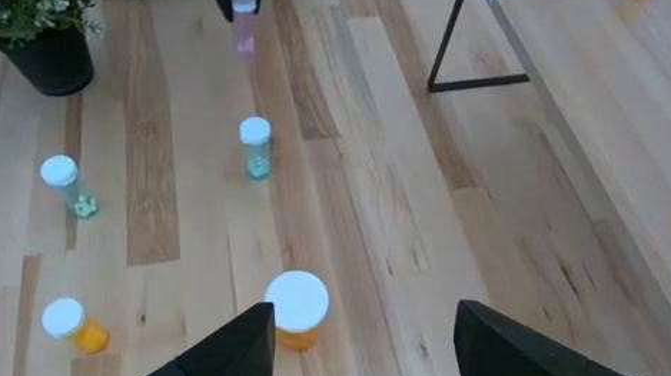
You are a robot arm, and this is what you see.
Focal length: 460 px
Please find the distance between the orange medicine bottle at (65, 320) and the gripper's fingertips.
[a] 3.1 inches [b] 5.9 inches [c] 11.1 inches [d] 20.9 inches
-> [c]
By how much should the gripper move forward to bring its tips level with the white cap at (296, 290)?
[a] 8.0 inches [b] 16.6 inches
-> [a]
Would you say the white cap at (296, 290) is left or right of the gripper?
[a] right [b] left
-> [b]
